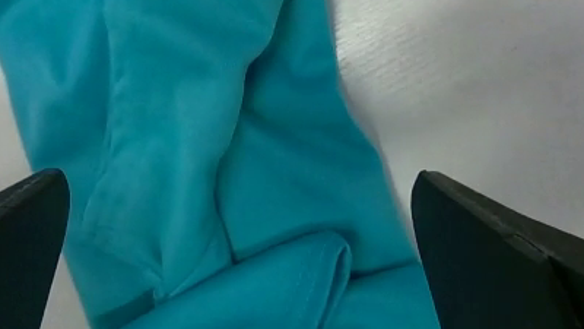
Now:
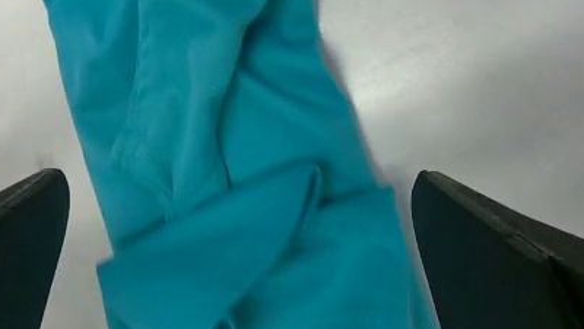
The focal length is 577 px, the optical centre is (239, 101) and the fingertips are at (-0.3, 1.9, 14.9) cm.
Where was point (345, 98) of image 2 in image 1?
[375, 151]
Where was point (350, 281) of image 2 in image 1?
out of view
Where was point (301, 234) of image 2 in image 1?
[327, 324]
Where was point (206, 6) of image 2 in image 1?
[198, 41]
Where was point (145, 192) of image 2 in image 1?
[128, 266]
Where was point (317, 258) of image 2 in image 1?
out of view
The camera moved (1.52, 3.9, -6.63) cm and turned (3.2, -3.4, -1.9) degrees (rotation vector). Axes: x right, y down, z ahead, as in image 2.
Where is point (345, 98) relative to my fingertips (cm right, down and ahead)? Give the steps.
Same point in image 1: (375, 151)
Lens distortion: small
Corrected for the turn = (375, 151) rotated by (-3.2, 3.4, 1.9) degrees = (410, 190)
Disparity in y = 190 - 98 = 92 px
Pixels from centre = 190 - 101 = 89 px
Depth = (focal length * move down - pixels from centre * move ahead) / disparity = (577 * 3.9 - 89 * (-6.63)) / 92 = (2250.3 - (-590.07)) / 92 = 2840.37 / 92 = 30.9 cm
Right of the camera = (x - centre x) * depth / focal length = (345 - 239) * 30.9 / 577 = 5.7 cm
Down from the camera = (y - centre y) * depth / focal length = (98 - 101) * 30.9 / 577 = -0.2 cm
Offset = (right, down, depth) - fingertips = (5.7, -0.2, 30.9) - (-0.3, 1.9, 14.9) = (6.0, -2.1, 16.0) cm
Would the fingertips close on that exact spot? no
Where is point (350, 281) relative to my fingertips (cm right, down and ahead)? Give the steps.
Same point in image 1: out of view, so can't triangulate
Depth ~ 29.5 cm
Right of the camera = (x - centre x) * depth / focal length = (350 - 239) * 29.5 / 577 = 5.7 cm
Down from the camera = (y - centre y) * depth / focal length = (281 - 101) * 29.5 / 577 = 9.2 cm
Offset = (right, down, depth) - fingertips = (5.7, 9.2, 29.5) - (-0.3, 1.9, 14.9) = (6.0, 7.3, 14.6) cm
Would the fingertips close on that exact spot? no
